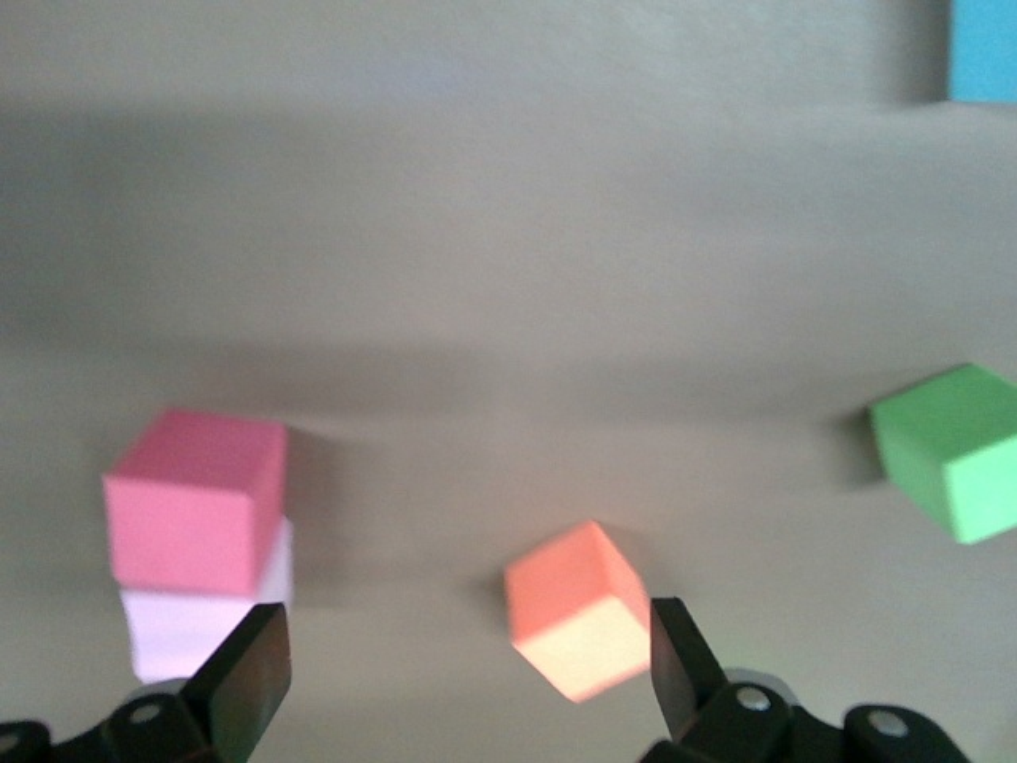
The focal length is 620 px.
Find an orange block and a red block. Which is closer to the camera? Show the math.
Orange block: at (579, 633), depth ≈ 31.9 cm
Red block: at (194, 517), depth ≈ 25.6 cm
Compare the depths: 25.6 < 31.9
Closer: red block
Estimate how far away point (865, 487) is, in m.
0.37
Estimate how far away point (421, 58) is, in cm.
24.3
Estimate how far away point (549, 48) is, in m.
0.25
